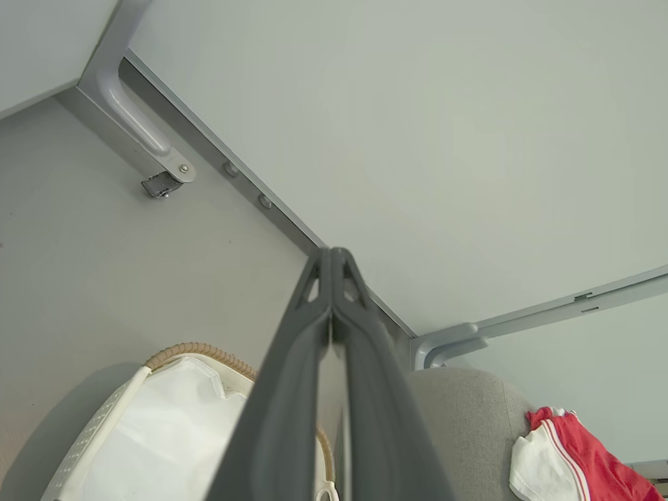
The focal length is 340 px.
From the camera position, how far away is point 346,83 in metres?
0.520

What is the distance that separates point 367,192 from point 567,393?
2.907 feet

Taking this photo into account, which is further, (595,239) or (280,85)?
(595,239)

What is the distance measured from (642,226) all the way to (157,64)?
90.4 centimetres

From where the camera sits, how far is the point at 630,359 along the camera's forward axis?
850mm

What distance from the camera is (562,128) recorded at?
1.685 feet

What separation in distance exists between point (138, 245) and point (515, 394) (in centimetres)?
66.7

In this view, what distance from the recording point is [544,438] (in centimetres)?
49.7

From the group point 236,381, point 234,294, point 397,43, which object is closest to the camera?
point 236,381

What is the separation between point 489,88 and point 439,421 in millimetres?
528

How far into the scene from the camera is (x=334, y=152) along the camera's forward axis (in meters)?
0.606

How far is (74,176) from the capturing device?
47.2 centimetres

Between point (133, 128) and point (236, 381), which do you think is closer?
point (236, 381)

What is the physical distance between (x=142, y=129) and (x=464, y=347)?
88.7cm

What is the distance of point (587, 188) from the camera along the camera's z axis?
573 mm

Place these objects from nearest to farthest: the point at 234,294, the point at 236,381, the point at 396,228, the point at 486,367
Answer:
the point at 236,381
the point at 234,294
the point at 396,228
the point at 486,367

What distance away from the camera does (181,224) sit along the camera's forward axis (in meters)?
0.587

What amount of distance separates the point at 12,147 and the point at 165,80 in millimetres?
256

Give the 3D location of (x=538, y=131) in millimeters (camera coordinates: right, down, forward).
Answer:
(320, -186, 524)

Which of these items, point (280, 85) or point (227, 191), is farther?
point (227, 191)

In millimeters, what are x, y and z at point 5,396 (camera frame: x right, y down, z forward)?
(-349, 156, 333)

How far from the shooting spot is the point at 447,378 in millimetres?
617

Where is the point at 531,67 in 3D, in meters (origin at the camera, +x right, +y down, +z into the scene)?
(0.278, -0.257, 0.462)
